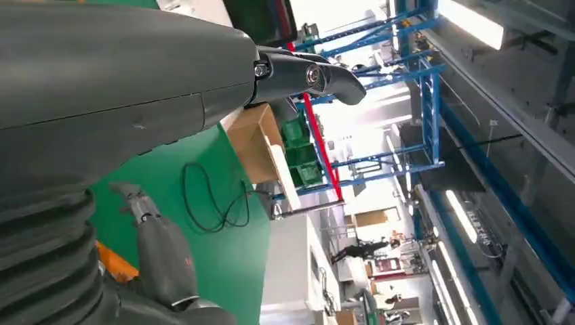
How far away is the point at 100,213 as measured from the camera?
0.431m

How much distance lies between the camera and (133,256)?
472mm
